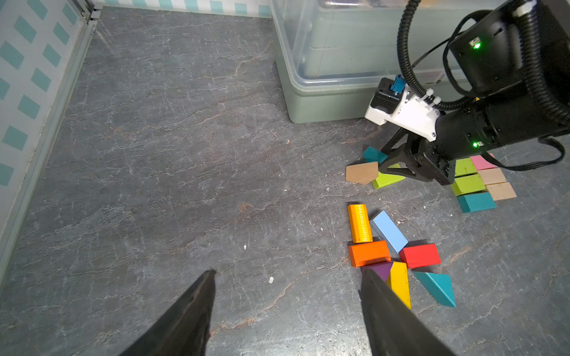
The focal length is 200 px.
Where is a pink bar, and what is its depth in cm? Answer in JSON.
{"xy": [479, 167], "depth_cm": 40.1}
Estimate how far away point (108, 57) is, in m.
0.399
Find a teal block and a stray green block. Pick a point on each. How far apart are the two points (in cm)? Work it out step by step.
Teal block: pixel (436, 283), depth ≈ 29.5 cm
Stray green block: pixel (468, 184), depth ≈ 38.2 cm
Offset across the image ≈ 18.3 cm
Depth offset = 38.2 - 29.5 = 8.7 cm
Total distance = √(offset across the image² + depth offset²) = √(18.3² + 8.7²) = 20.3 cm
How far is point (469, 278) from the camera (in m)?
0.333
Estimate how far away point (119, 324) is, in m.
0.256
